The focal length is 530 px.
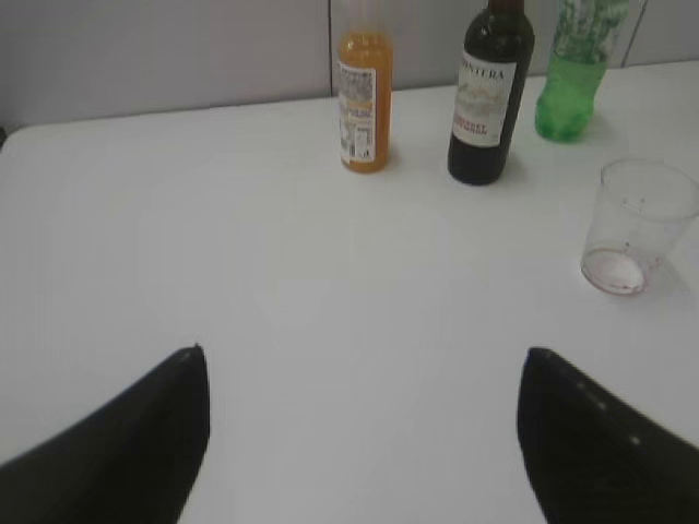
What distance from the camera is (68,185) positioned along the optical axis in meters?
0.529

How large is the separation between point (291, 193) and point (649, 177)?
1.027 ft

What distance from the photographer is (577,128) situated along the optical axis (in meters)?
0.594

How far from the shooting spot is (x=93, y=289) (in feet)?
1.407

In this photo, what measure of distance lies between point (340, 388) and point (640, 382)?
0.682 feet

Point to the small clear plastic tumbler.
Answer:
(637,226)

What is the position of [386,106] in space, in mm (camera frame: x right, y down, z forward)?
(32, -134, 513)

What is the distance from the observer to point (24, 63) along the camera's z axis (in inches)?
22.49

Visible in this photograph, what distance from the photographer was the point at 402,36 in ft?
2.073

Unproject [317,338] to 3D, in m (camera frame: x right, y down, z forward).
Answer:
(-0.027, 0.069, 0.399)

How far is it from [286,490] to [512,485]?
0.134 metres

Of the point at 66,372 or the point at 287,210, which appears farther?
the point at 287,210

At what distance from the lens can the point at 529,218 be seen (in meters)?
0.511

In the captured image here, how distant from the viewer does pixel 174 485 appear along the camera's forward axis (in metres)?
0.101

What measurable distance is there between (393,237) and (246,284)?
13.9cm

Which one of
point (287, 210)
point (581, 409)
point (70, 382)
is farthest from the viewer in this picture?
point (287, 210)

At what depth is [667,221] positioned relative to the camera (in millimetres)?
377

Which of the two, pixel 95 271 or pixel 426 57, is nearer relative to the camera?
pixel 95 271
